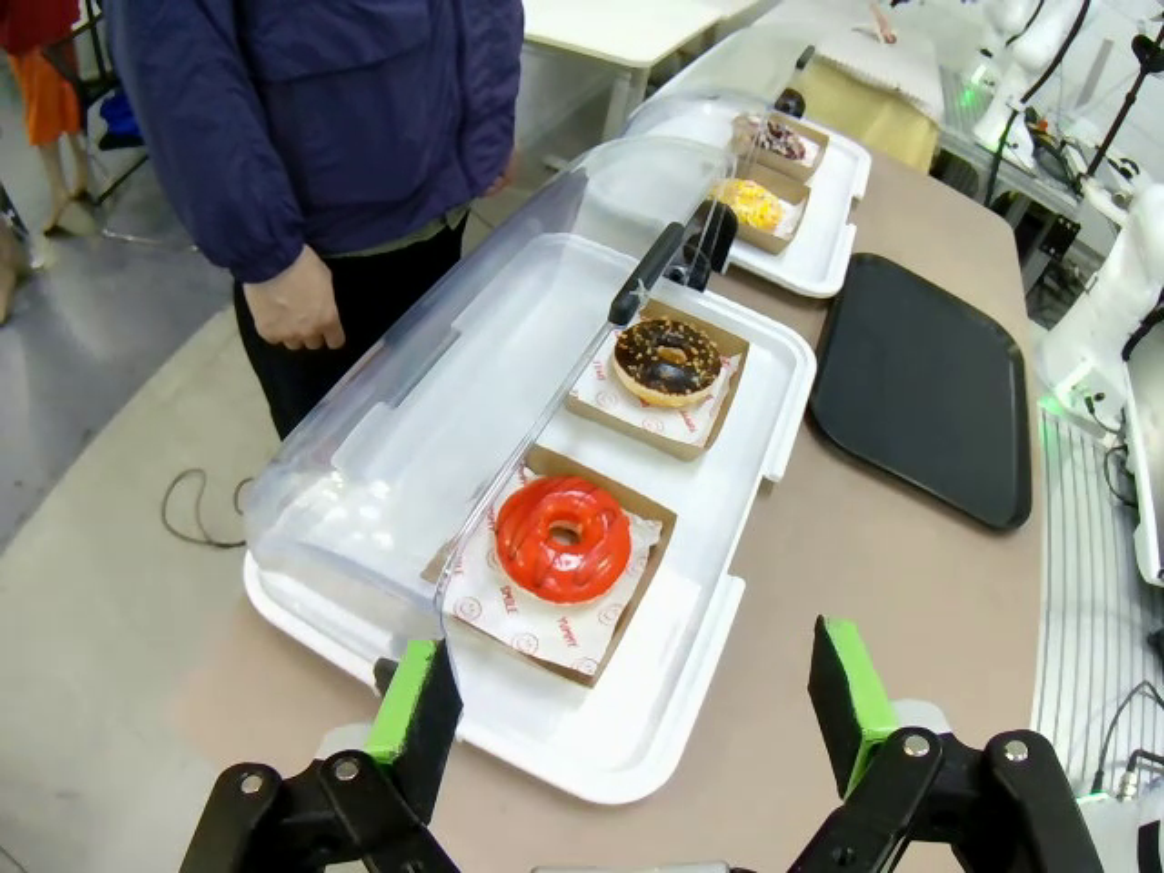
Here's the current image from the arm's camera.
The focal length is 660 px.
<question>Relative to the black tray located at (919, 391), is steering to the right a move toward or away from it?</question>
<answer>Toward.</answer>
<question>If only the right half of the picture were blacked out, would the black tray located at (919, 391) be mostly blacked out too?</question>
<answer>Yes.</answer>
